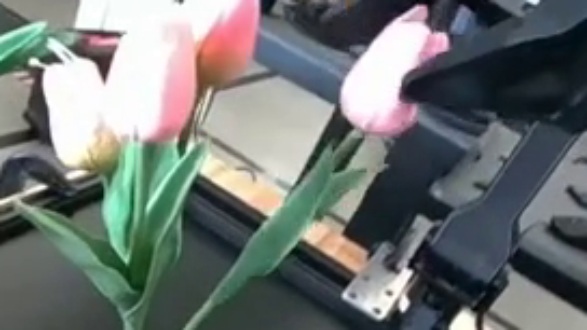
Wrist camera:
The 3D distance between the spot at (281, 152) and the spot at (255, 158) comes to 0.24 m.
The 3D distance between the spot at (301, 149) and the spot at (14, 177) comes to 2.95 m.
The 3D distance between the spot at (178, 324) and the spot at (296, 14) comes to 0.71 m.
